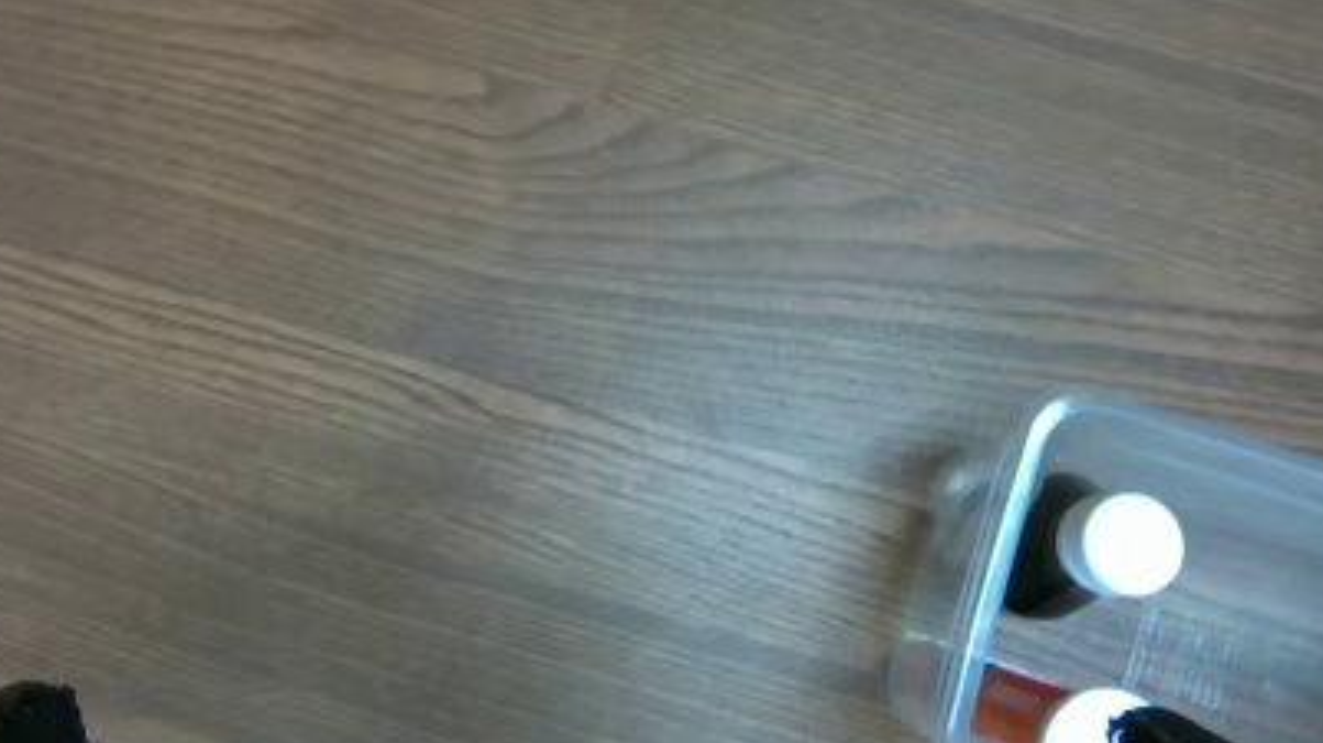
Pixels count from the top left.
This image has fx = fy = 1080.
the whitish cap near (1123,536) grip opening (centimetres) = 3.9
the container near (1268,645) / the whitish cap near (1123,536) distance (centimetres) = 16.8
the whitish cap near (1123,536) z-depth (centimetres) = 31.5
